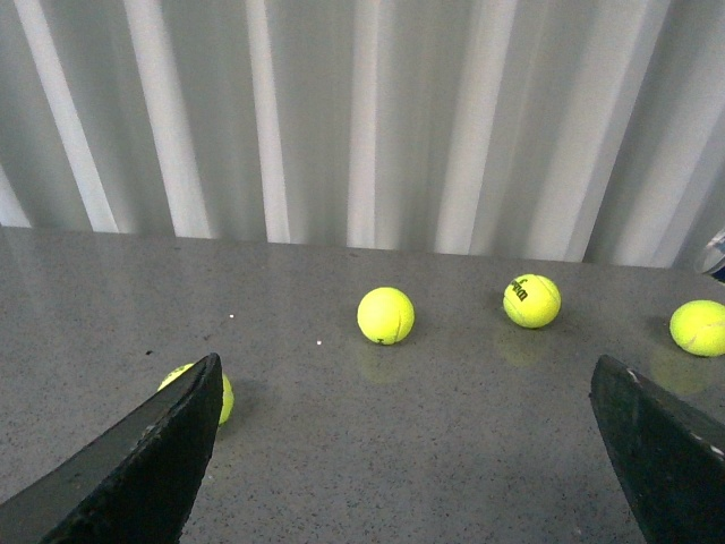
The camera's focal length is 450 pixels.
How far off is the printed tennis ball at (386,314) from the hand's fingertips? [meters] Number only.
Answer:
0.413
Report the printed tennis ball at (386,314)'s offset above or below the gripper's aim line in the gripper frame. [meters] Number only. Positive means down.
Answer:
0.223
